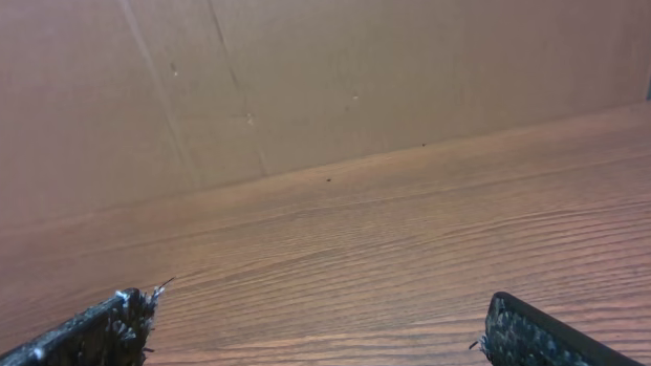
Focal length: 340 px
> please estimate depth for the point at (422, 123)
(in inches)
23 in.
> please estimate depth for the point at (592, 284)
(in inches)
11 in.
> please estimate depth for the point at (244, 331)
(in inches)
13 in.
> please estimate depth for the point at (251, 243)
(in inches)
18 in.
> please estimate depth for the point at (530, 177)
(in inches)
17 in.
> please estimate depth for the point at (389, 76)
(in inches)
22 in.
